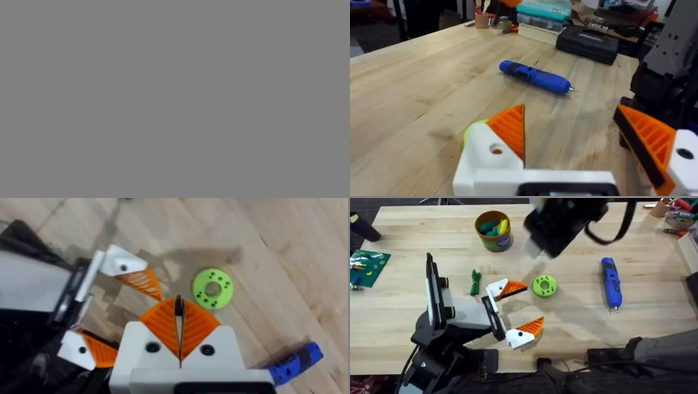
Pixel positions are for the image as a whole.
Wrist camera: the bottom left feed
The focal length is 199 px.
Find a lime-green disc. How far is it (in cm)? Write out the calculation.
Pixel: (212, 288)
Opposite edges: (192, 288), (233, 288)
Span in the image = 233 - 192 = 41 px
Real span ~ 8.9 cm
Distance = focal length * real span / span in the image = 199 * 8.9 / 41 = 43.2 cm
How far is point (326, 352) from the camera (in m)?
0.50
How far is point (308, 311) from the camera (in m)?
0.47
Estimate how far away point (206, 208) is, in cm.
41.4
